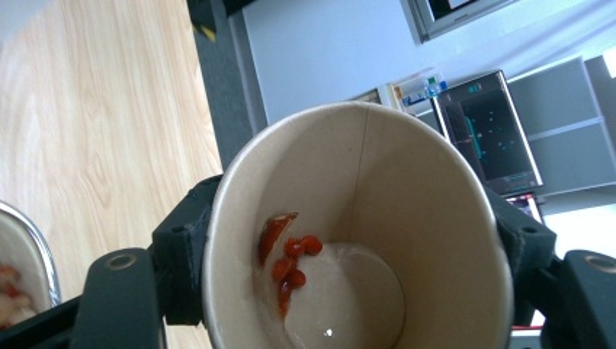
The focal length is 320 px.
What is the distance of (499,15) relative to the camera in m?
1.21

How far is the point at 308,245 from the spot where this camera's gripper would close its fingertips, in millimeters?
24

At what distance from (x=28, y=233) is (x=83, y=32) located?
29.7 cm

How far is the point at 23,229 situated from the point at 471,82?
72.68 inches

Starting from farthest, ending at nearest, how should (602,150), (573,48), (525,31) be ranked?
(602,150) > (573,48) > (525,31)

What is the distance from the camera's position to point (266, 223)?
0.10 meters

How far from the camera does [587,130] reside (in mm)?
1656

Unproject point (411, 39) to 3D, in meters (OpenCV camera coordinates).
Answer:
(0.454, -0.583, 1.352)

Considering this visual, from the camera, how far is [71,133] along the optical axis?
0.32 metres

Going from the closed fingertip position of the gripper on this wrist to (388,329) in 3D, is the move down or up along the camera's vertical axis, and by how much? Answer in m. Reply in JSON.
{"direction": "down", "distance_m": 0.045}

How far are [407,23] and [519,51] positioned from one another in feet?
1.73

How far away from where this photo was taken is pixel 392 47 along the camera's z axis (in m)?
1.39

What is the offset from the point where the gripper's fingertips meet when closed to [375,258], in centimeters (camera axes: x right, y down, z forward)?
(1.9, 2.5, 1.4)

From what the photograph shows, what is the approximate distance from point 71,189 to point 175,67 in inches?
9.53

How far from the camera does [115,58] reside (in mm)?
385

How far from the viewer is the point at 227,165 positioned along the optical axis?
1418mm

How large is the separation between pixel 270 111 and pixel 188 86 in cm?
122.2

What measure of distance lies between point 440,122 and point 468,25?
54.9 centimetres

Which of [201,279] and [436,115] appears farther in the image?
[436,115]

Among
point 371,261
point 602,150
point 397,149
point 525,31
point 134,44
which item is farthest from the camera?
point 602,150

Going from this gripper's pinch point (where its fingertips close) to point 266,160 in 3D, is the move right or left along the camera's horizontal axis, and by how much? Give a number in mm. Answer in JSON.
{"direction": "left", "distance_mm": 21}

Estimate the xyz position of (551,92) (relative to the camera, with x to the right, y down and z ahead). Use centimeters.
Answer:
(134.7, -45.6, 171.8)

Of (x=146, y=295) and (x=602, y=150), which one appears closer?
(x=146, y=295)

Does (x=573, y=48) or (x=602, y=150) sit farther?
(x=602, y=150)

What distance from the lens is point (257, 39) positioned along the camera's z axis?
68.18 inches

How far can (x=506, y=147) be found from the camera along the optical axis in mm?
1558

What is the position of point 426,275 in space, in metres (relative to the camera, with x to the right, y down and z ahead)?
(0.037, 0.031, 0.096)
